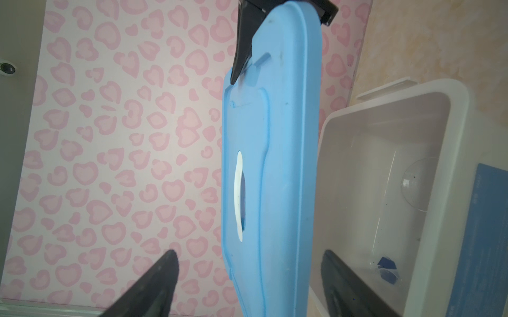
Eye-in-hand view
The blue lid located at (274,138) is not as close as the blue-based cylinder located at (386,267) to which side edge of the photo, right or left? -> right
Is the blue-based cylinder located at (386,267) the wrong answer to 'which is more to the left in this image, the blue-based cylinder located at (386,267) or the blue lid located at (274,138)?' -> yes
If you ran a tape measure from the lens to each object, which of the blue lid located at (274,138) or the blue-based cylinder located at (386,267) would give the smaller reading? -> the blue lid
